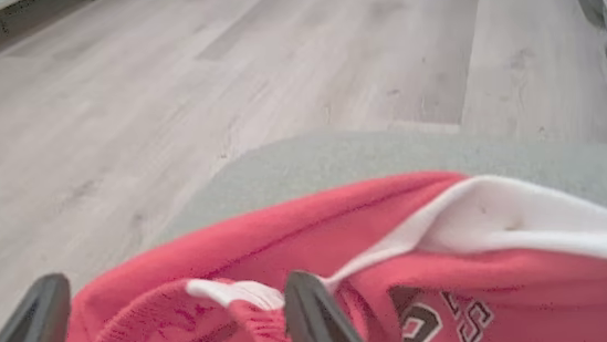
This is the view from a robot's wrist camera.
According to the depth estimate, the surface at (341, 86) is 1.4 m from the camera.
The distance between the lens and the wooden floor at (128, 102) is 1.4 m.
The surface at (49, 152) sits 1.2 m from the camera.
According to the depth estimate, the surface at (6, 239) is 0.9 m from the camera.
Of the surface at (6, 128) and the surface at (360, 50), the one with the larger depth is the surface at (360, 50).
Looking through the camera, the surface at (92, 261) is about 0.8 m away.
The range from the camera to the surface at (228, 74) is 1.5 m.
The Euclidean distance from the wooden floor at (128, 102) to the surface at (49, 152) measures 0.3 m.
